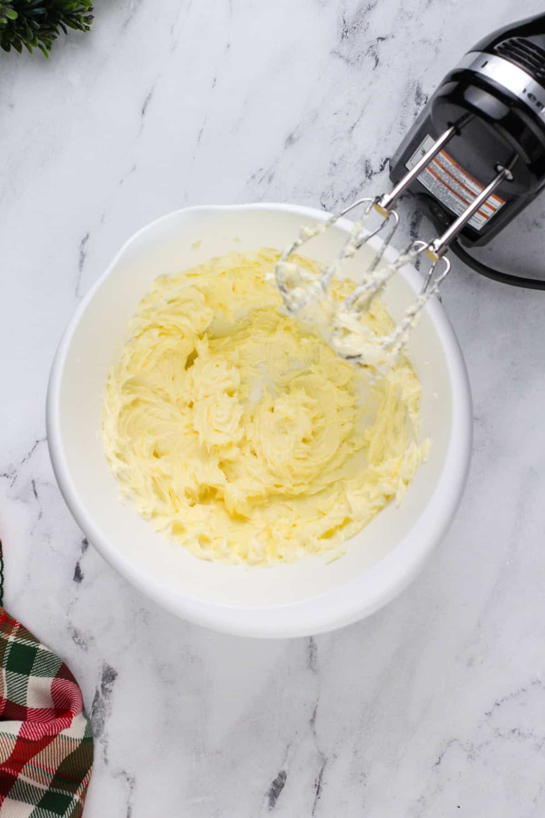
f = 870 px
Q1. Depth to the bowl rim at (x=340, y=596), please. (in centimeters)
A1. Maybe 53.1 cm.

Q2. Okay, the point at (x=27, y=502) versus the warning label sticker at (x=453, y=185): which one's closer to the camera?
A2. The warning label sticker at (x=453, y=185) is closest.

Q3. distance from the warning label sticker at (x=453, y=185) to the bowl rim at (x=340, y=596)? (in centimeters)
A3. Looks like 26.0 cm.

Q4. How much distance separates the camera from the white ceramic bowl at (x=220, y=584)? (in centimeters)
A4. 56.2 cm.

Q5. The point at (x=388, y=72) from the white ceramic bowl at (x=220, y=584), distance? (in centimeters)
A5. Around 36.6 cm, point to point.

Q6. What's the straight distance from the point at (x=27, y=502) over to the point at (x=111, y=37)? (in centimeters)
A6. ~33.9 cm

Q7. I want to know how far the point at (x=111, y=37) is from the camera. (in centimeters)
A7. Looks like 61.9 cm.

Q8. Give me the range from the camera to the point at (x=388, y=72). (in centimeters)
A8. Roughly 60.2 cm from the viewpoint.

